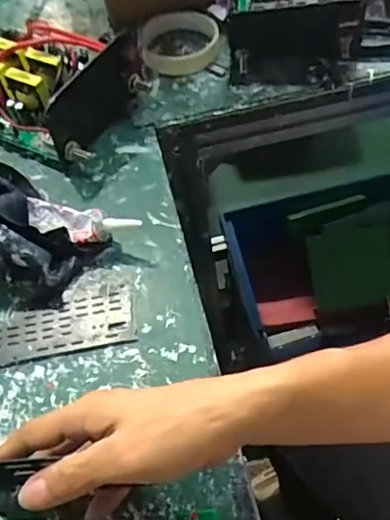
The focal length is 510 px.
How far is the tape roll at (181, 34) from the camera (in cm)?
55.5
